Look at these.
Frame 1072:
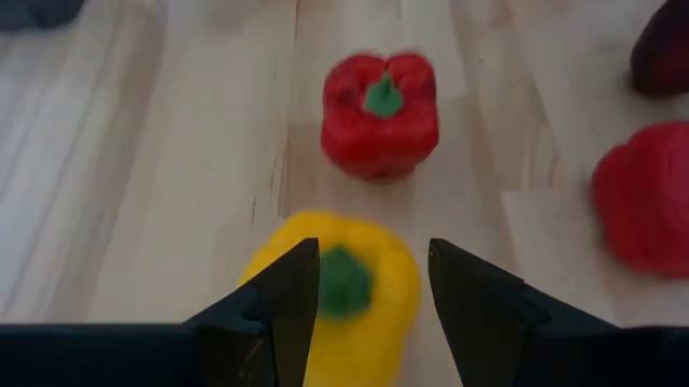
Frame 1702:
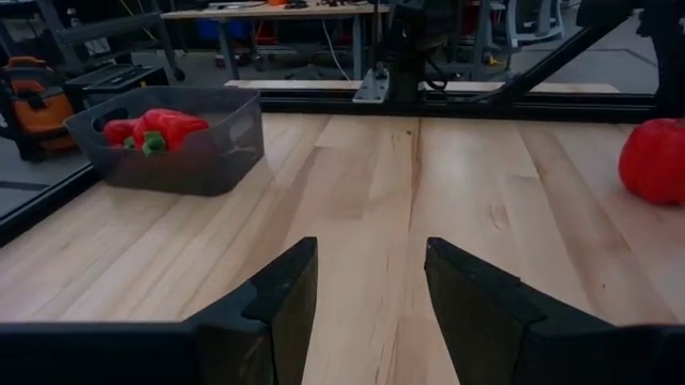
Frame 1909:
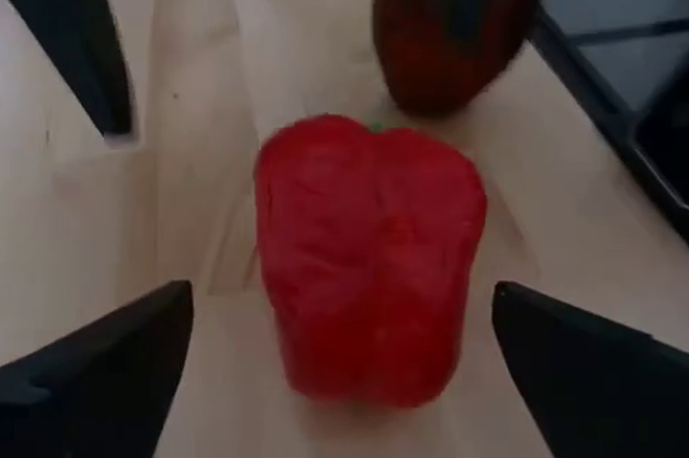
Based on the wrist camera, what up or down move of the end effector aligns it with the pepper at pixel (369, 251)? 1.3 centimetres up
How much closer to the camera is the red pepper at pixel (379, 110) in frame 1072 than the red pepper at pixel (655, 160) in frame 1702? 14.0 centimetres
